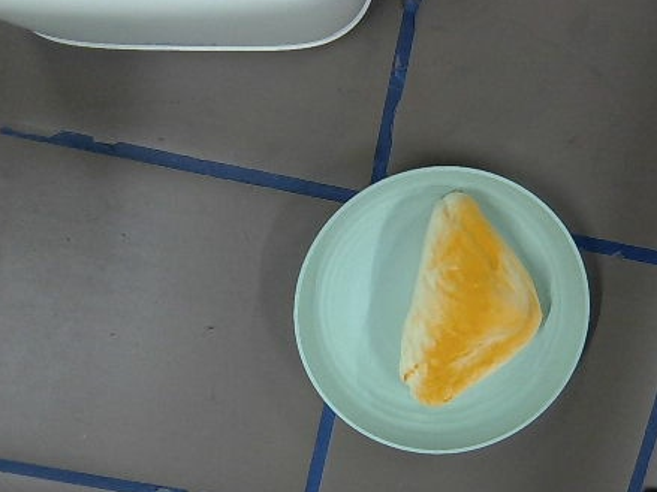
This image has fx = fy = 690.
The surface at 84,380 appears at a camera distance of 499 millimeters.
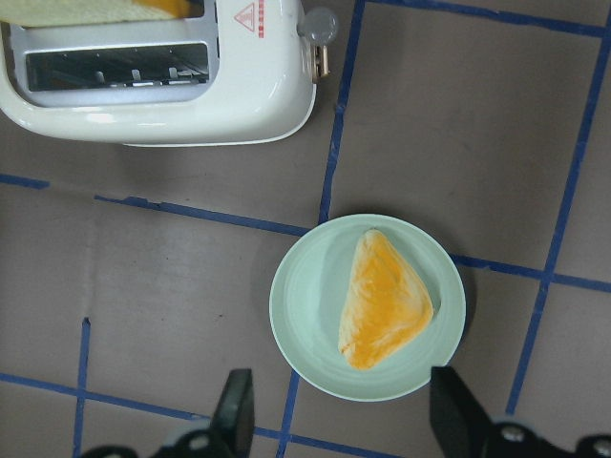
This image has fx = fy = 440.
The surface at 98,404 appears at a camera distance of 519 millimeters.
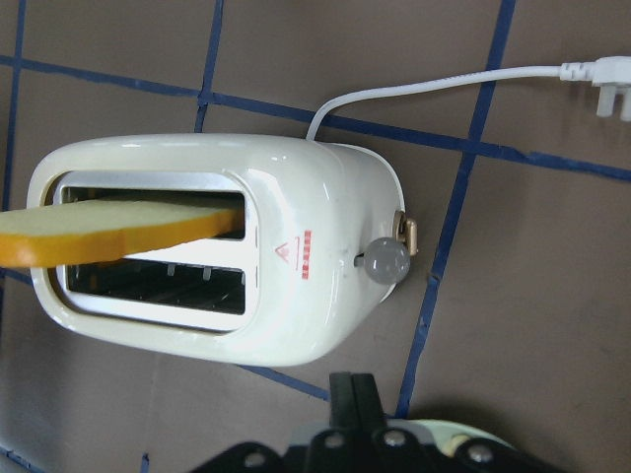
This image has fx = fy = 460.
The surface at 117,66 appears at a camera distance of 453 millimeters.
